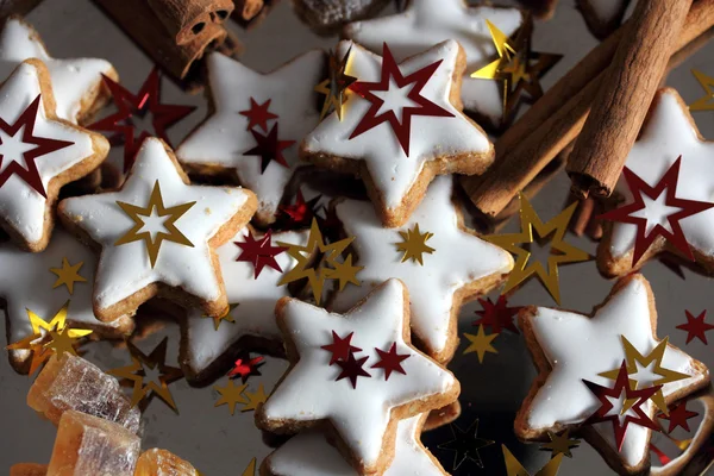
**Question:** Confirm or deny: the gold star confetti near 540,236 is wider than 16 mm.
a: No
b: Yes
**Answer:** b

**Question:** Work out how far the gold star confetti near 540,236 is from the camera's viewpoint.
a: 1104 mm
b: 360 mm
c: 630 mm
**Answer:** b

